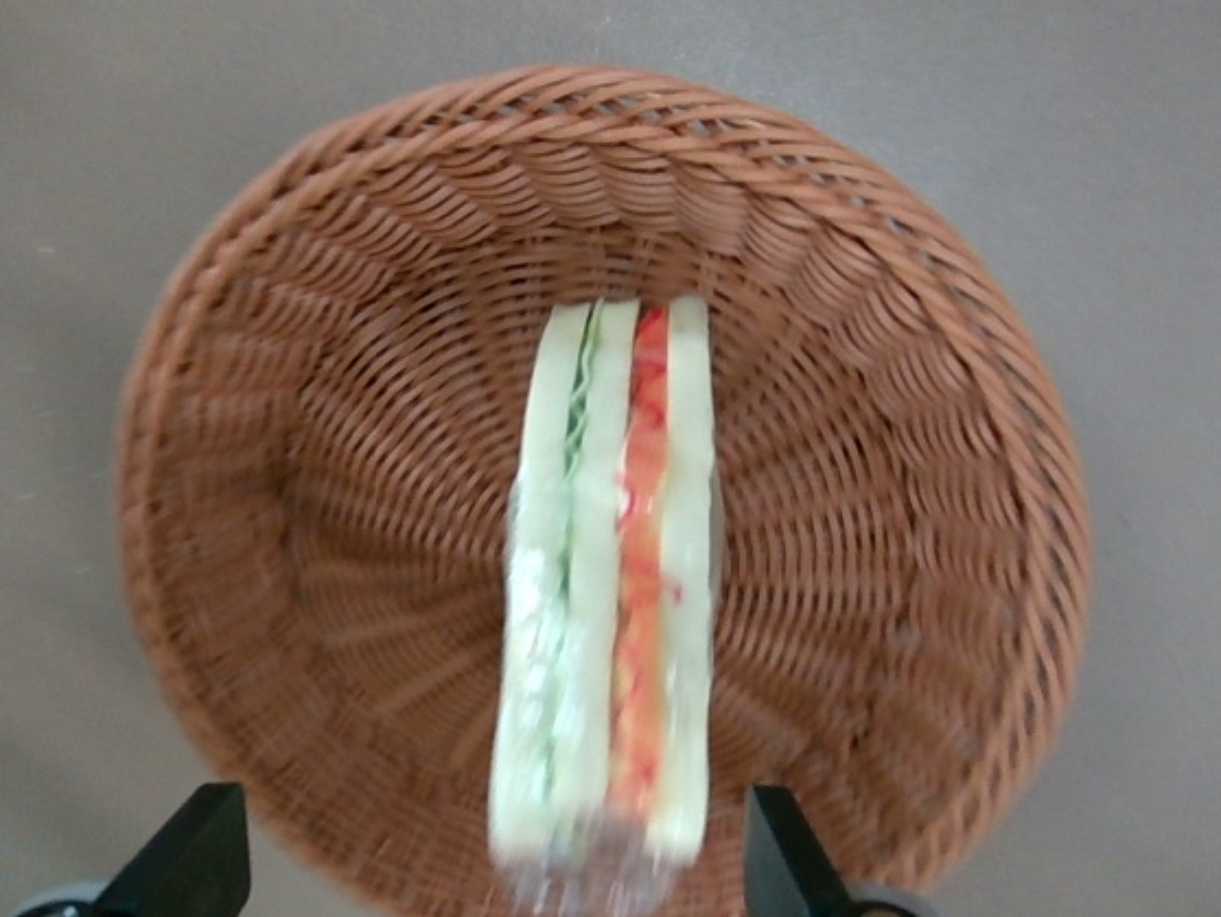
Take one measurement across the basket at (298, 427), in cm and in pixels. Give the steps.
Real size ≈ 28.6 cm
Edge pixels: (182, 722), (1014, 316)
Size in pixels = √((1014 − 182)² + (722 − 316)²) = 926 px
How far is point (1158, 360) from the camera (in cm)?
25.7
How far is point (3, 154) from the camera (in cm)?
29.4
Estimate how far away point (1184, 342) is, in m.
0.25
